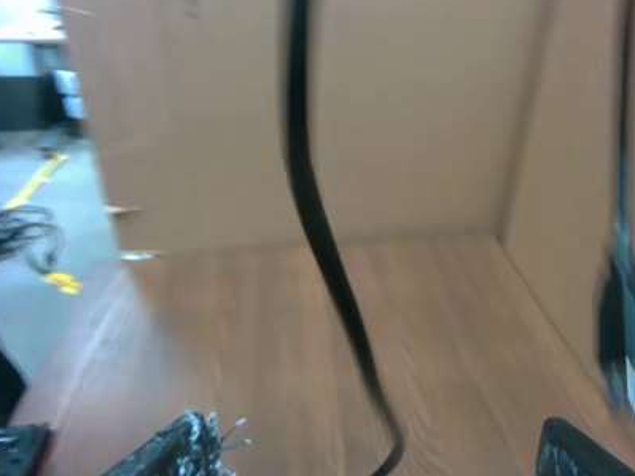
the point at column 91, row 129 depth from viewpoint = 91.2cm
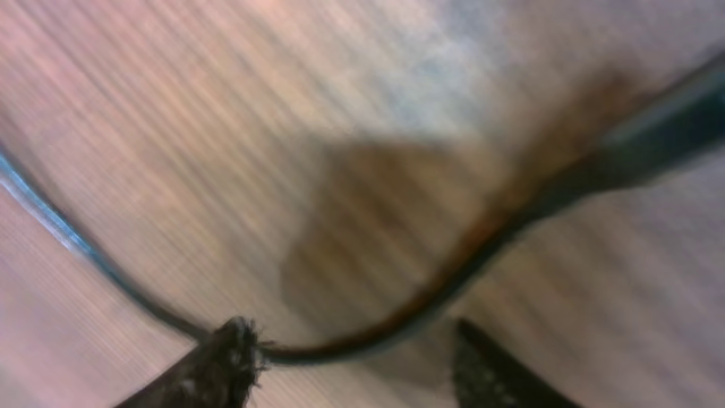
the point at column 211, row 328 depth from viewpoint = 14.5cm
